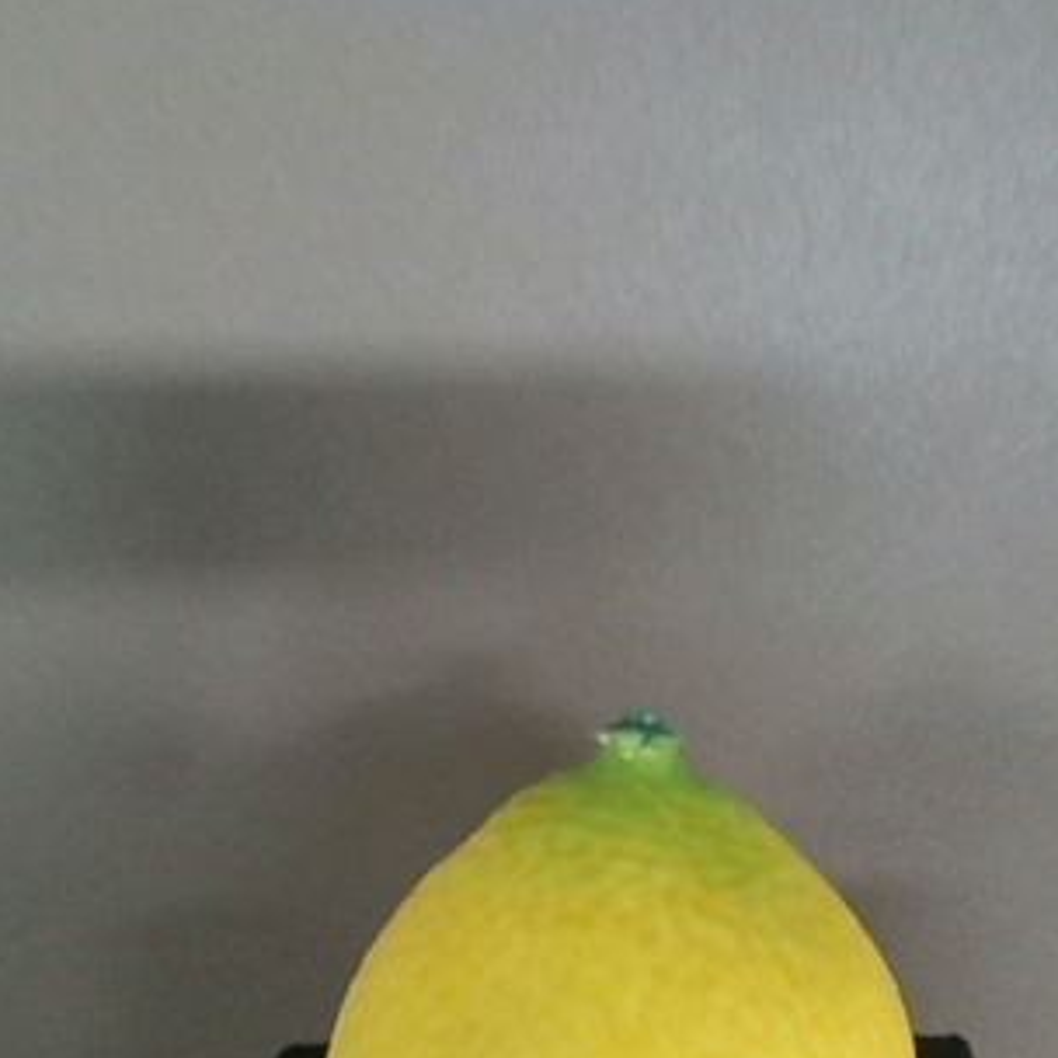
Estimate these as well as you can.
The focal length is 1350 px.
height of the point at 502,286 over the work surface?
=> 0.0 cm
